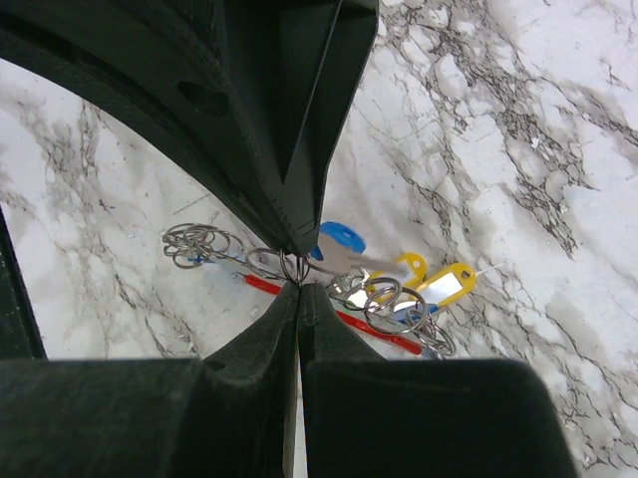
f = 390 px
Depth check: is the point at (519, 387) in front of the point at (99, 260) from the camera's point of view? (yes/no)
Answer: yes
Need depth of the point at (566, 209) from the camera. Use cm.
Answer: 29.0
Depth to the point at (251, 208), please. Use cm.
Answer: 11.2
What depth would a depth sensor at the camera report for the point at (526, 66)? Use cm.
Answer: 31.4
